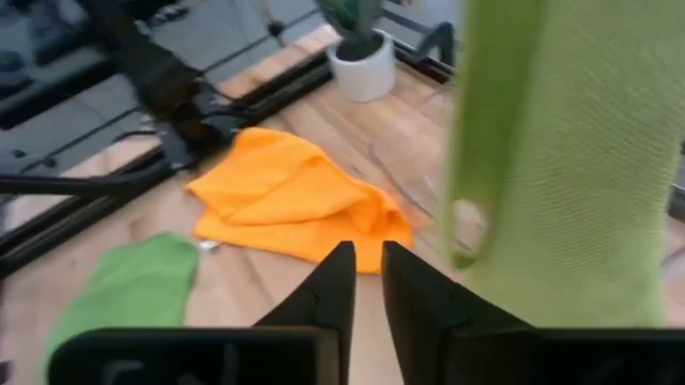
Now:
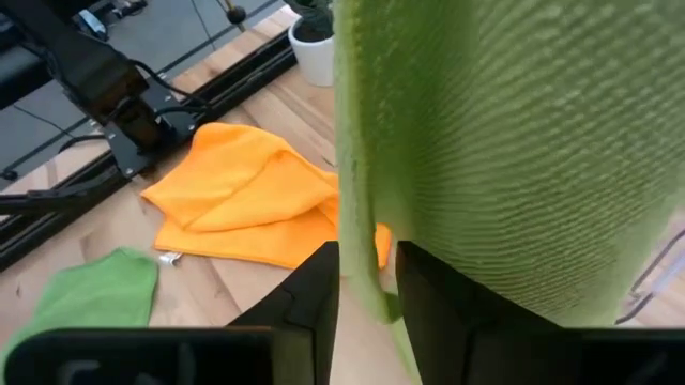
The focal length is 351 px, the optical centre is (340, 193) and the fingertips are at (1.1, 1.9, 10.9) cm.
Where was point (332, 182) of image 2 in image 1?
[361, 188]
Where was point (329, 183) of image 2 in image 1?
[358, 189]
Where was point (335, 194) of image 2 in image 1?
[363, 199]
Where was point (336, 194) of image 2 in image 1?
[364, 199]
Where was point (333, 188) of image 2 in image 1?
[362, 194]
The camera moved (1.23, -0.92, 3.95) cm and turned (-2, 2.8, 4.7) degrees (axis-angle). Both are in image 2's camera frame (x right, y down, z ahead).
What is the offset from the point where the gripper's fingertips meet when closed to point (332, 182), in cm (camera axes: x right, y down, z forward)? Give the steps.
Same point in image 1: (361, 188)
Lens distortion: small
Without the rotation = (361, 188) rotated by (2, -2.8, -4.7) degrees = (343, 175)
Disparity in x = 343 − 332 = 11 px
Pixels from centre = 343 − 340 = 3 px
Depth = (focal length × move right − pixels from centre × move ahead) ÷ disparity = (351 × 1.23 − 3 × 3.95) ÷ 11 = (431.73 − 11.85) ÷ 11 = 419.88 ÷ 11 = 38.2 cm
Right of the camera = (x − centre x) × depth ÷ focal length = (332 − 340) × 38.2 ÷ 351 = -0.9 cm
Down from the camera = (y − centre y) × depth ÷ focal length = (182 − 193) × 38.2 ÷ 351 = -1.2 cm
From the fingertips = (right, down, depth) − fingertips = (-0.9, -1.2, 38.2) − (1.1, 1.9, 10.9) = (-2.0, -3.1, 27.3) cm
Between the fingers? no
